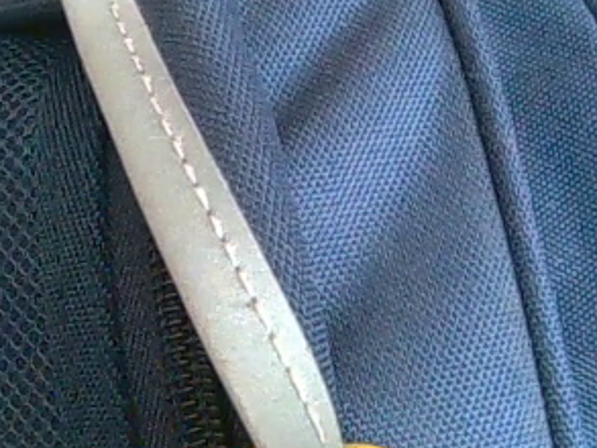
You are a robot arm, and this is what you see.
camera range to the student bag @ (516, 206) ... 11.8 centimetres
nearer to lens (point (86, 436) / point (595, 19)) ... point (86, 436)
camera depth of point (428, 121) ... 11.7 centimetres
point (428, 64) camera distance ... 12.0 centimetres
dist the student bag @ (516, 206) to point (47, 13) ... 7.0 centimetres
